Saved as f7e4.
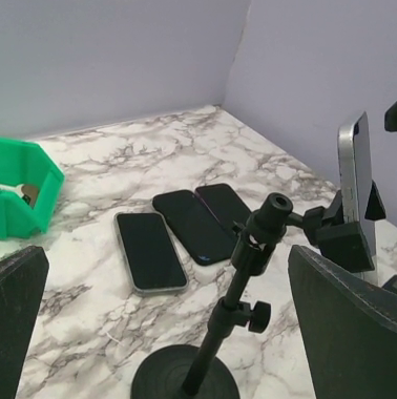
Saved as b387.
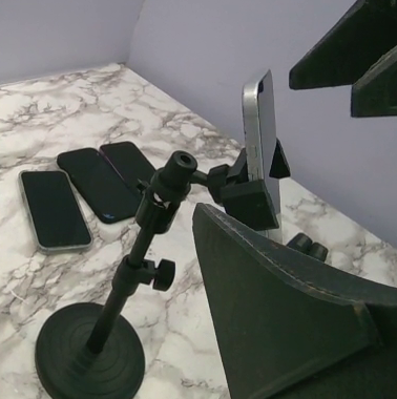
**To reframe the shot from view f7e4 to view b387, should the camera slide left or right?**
Right

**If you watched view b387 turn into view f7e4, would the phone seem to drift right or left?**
Right

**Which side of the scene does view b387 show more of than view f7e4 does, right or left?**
Right

